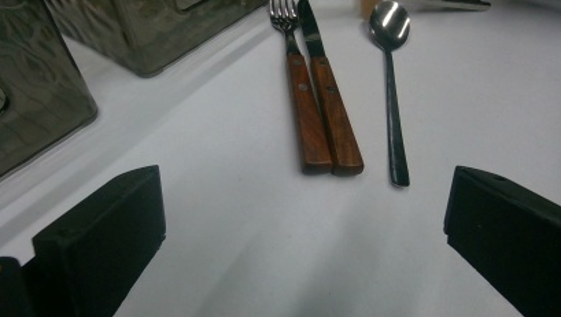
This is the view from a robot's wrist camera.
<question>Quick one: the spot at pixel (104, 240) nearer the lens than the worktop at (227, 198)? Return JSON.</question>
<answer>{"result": true}</answer>
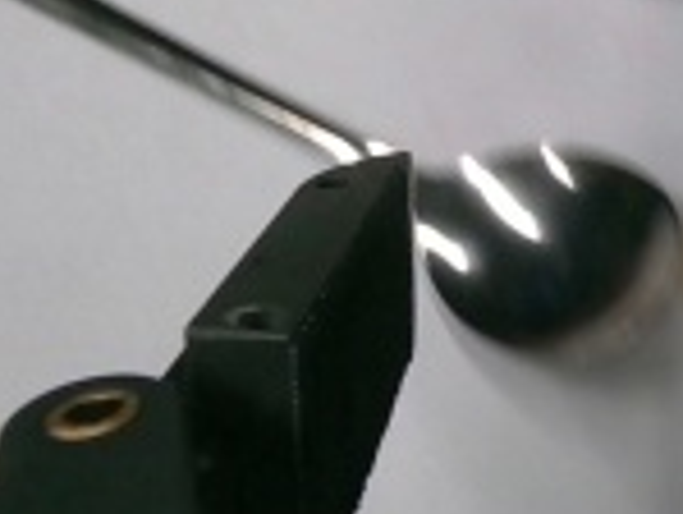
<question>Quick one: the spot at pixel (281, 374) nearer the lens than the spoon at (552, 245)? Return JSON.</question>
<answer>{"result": true}</answer>
